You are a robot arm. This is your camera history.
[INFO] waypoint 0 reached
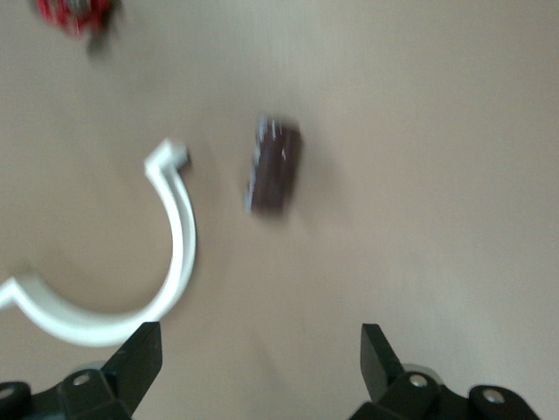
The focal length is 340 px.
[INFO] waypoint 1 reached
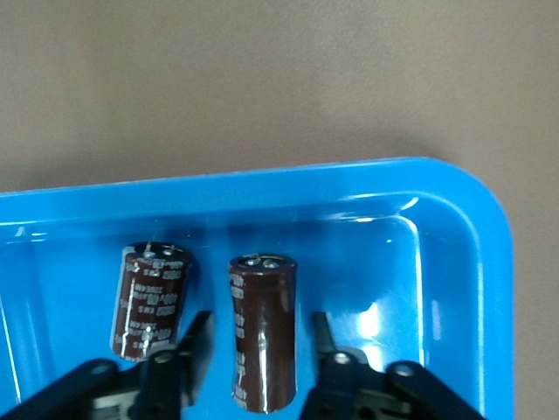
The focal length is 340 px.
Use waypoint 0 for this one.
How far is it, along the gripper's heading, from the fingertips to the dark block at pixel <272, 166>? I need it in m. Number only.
0.066
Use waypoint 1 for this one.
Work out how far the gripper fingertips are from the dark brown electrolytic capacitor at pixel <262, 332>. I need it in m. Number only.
0.041
